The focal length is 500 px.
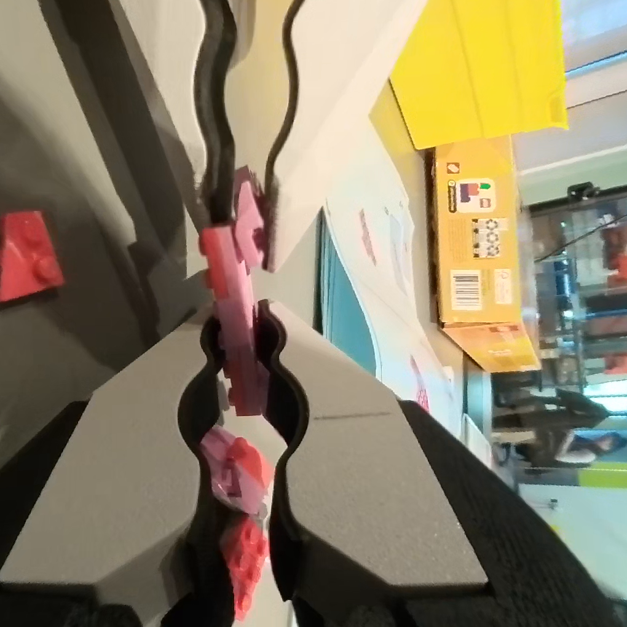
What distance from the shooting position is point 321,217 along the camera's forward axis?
23.8 cm

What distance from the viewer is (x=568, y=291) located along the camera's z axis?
4103mm

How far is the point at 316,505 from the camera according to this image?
7.3 centimetres

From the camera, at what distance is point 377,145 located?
1.085 feet

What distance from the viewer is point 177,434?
84 mm

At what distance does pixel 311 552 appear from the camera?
0.221 feet

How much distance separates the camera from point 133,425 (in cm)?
8.5

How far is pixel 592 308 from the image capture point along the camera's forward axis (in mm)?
4287

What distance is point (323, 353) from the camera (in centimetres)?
11.0
